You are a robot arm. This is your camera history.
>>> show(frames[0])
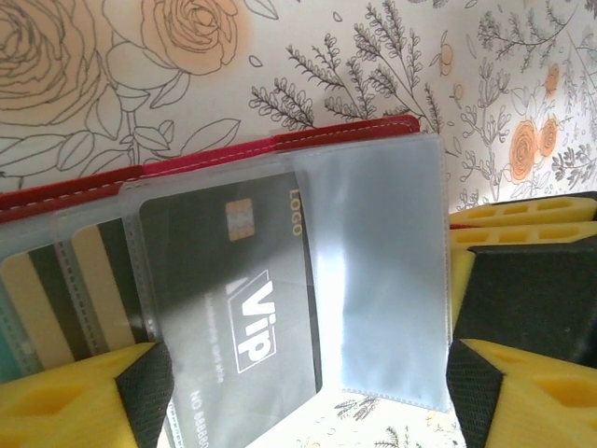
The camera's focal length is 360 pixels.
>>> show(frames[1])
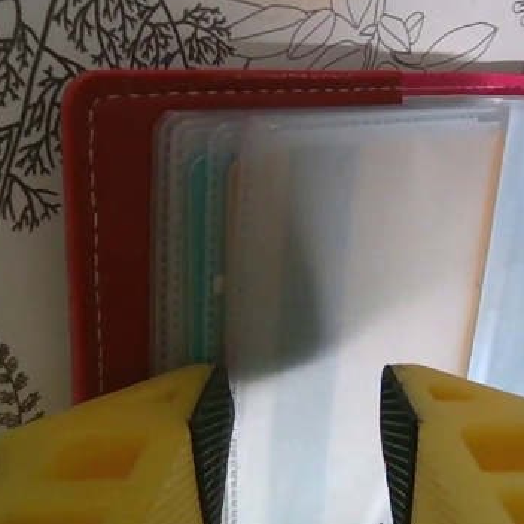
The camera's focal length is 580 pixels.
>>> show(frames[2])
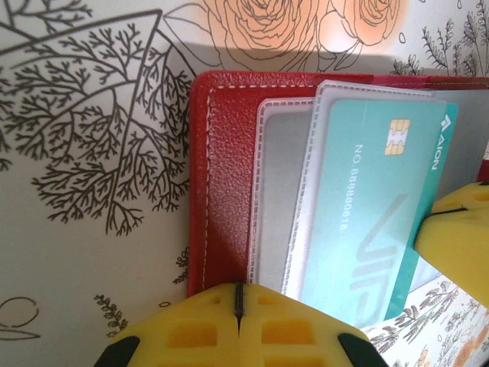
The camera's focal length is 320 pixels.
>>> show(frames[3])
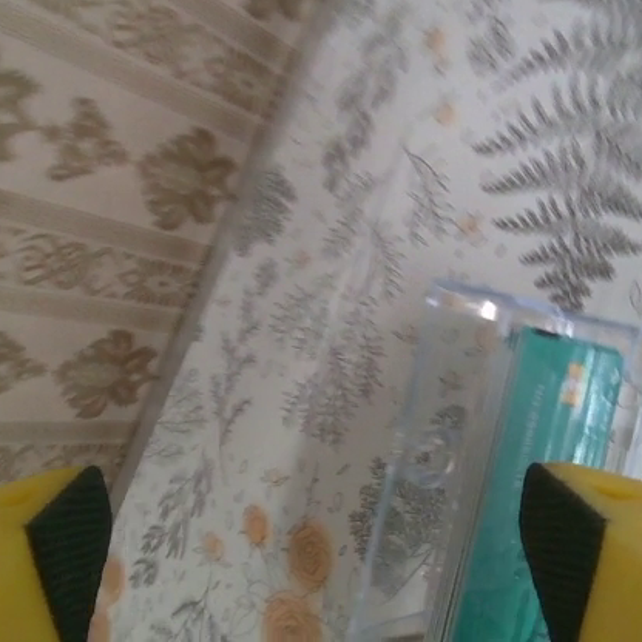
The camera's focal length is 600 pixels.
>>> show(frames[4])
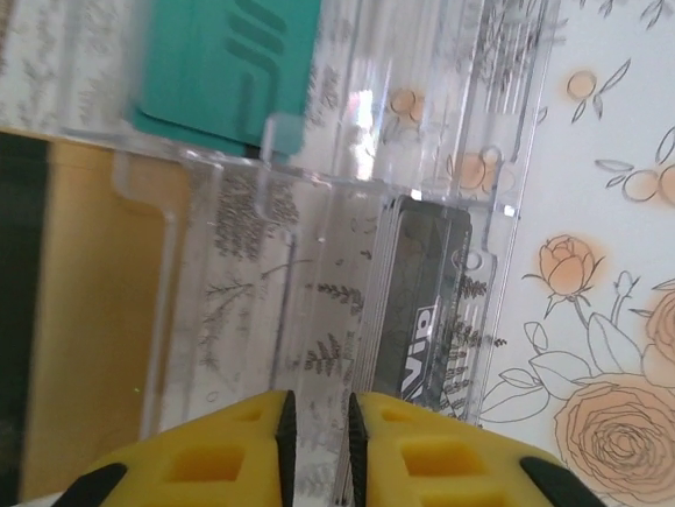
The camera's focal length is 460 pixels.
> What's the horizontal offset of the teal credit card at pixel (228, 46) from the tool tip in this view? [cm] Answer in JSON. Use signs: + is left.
{"left_cm": 2.3}
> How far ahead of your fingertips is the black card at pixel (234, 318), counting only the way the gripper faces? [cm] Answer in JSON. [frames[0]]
{"answer_cm": 1.4}
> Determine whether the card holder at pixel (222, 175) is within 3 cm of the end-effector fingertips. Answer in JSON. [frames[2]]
{"answer": false}
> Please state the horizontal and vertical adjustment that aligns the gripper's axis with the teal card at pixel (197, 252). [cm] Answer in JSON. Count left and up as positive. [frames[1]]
{"left_cm": 1.6, "up_cm": 2.4}
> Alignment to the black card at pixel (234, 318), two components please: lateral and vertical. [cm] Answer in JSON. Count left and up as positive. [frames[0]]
{"left_cm": 2.1, "up_cm": 0.1}
